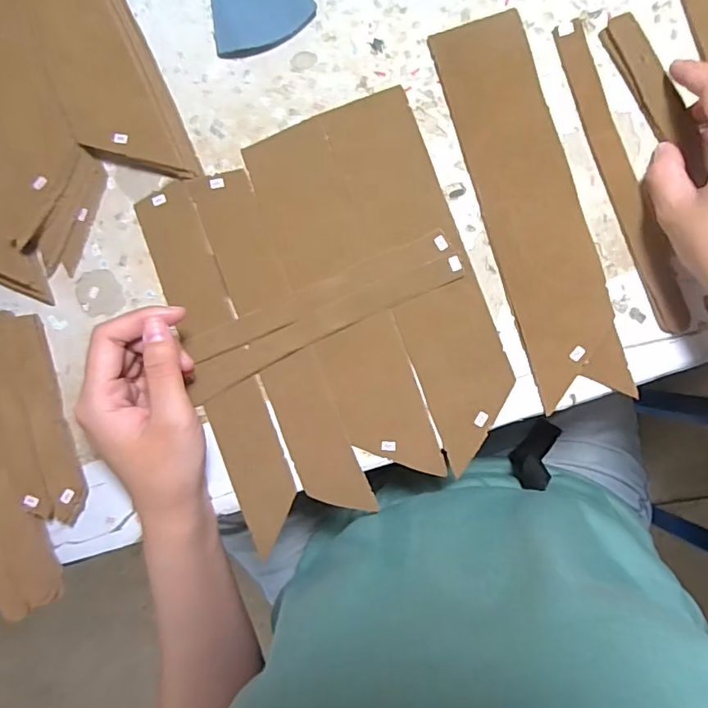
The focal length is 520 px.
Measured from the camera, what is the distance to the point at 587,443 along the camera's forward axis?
0.491 metres

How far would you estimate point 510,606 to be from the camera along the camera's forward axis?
215mm

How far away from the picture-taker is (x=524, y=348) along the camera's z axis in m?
0.310

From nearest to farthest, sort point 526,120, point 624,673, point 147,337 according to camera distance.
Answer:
point 624,673 < point 147,337 < point 526,120

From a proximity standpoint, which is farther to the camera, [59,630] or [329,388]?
[59,630]

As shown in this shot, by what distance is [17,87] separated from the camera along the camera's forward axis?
327 millimetres

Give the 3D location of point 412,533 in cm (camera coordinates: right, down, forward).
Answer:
(3.6, 10.9, 31.4)

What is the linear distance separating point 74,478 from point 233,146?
236 millimetres

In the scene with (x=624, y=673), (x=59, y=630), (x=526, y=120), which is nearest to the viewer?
(x=624, y=673)

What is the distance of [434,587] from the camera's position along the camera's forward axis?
9.93 inches

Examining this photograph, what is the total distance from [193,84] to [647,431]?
3.719ft

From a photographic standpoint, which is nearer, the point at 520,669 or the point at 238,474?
the point at 520,669

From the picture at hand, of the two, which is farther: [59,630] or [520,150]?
[59,630]

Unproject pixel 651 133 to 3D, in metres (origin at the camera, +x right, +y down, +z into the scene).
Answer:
(0.175, -0.129, 0.303)

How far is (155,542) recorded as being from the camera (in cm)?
28.8

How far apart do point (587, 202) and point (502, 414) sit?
0.138 m

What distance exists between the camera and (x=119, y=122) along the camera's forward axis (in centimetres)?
32.1

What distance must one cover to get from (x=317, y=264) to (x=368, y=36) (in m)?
0.147

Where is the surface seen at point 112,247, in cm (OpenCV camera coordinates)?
(-15.8, -7.0, 33.7)

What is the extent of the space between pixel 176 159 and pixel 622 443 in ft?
1.522

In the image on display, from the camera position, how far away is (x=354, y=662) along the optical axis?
0.218m

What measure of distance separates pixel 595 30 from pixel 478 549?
1.012 feet

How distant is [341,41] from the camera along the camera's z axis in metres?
0.327
